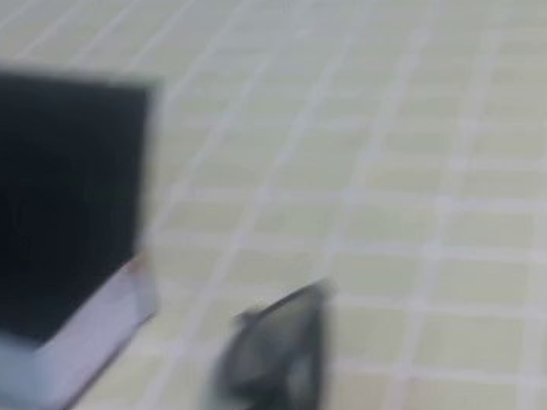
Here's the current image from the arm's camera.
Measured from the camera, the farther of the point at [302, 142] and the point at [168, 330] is the point at [302, 142].
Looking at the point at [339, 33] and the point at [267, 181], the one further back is the point at [339, 33].
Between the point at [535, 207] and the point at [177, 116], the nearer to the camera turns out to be the point at [535, 207].
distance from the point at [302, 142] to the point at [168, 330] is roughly 18 centimetres
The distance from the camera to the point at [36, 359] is 37 centimetres.
